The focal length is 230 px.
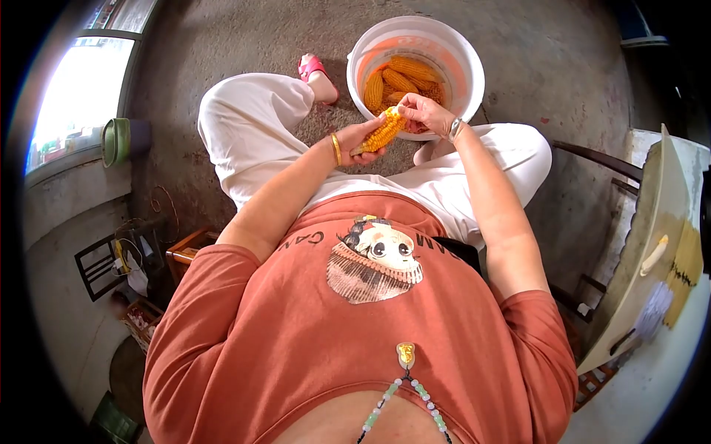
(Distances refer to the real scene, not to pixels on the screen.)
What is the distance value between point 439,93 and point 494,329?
28.71 inches

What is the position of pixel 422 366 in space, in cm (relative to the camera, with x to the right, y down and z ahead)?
(4.0, 10.8, 14.8)

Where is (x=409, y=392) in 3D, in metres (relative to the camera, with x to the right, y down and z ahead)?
(0.028, 0.120, 0.130)

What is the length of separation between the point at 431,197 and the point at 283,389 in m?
0.380

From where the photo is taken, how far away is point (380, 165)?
81.1cm

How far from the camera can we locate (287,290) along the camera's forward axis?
17.3cm

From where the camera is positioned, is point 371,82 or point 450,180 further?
point 371,82

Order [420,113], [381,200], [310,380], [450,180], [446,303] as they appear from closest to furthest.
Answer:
[310,380] → [446,303] → [381,200] → [420,113] → [450,180]

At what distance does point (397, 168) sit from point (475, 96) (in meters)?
0.419

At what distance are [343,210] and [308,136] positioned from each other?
23.22 inches

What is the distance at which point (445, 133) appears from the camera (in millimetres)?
368

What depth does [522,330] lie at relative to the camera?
0.611ft

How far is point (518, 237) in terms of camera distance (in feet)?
0.965

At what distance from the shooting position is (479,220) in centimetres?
35.9

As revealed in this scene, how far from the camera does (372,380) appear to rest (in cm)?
13.3

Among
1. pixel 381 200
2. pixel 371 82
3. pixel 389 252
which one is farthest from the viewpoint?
pixel 371 82

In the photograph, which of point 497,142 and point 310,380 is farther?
point 497,142

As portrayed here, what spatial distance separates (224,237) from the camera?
0.260m

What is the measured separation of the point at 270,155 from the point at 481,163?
369 millimetres

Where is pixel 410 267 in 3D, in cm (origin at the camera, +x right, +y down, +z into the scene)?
(3.8, 4.0, 21.5)

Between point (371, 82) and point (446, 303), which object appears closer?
point (446, 303)

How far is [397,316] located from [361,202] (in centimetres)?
18.3

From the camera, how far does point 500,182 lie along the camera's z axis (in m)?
0.322
